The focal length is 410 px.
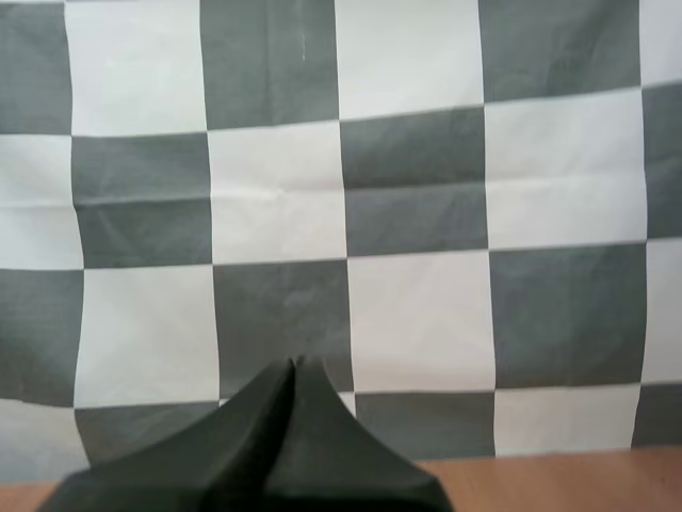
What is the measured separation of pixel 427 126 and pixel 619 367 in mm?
340

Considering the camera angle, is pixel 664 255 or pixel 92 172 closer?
pixel 664 255

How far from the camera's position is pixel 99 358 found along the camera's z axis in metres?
0.471

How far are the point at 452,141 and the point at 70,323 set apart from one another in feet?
1.574

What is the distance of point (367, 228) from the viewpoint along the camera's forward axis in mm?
468

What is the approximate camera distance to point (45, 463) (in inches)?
18.78

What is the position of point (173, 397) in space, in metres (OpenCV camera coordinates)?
(-0.196, 0.158, 0.472)

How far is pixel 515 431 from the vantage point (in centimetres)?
46.6

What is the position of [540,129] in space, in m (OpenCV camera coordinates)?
(0.212, -0.140, 0.440)

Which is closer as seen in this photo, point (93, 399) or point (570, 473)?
point (570, 473)

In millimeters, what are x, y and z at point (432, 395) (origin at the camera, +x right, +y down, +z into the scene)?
(100, 153, 467)

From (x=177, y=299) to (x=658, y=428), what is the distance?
1.862 feet

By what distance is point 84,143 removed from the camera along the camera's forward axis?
0.474 meters

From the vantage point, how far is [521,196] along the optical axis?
1.476 feet

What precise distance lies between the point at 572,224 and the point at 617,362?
0.161m

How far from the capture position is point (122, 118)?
0.476 meters

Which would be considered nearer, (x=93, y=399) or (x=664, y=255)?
(x=664, y=255)

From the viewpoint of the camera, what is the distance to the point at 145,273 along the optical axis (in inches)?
18.79

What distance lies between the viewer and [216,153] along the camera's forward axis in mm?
478

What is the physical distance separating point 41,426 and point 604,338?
645 mm

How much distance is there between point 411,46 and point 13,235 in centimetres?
50.1
